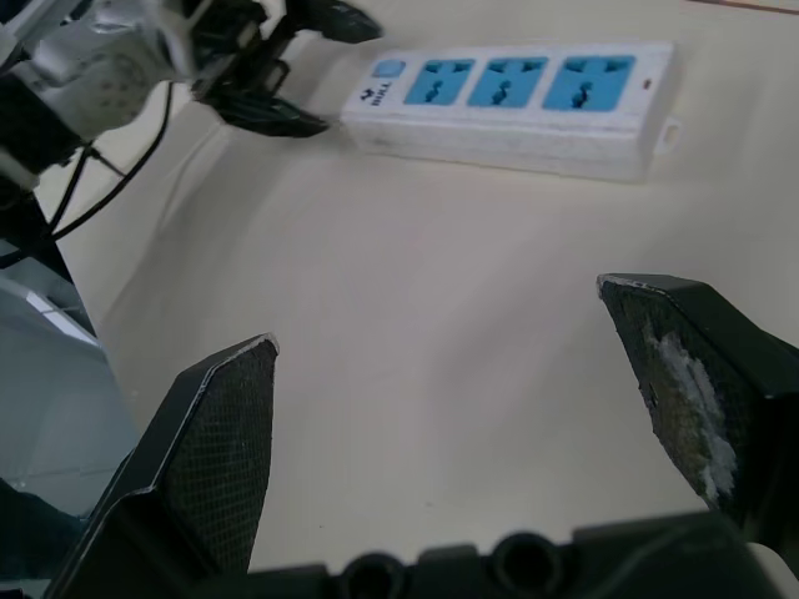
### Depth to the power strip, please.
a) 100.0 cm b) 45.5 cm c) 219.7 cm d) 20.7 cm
d

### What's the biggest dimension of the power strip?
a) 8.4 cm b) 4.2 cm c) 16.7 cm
c

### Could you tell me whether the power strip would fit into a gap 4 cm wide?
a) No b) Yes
a

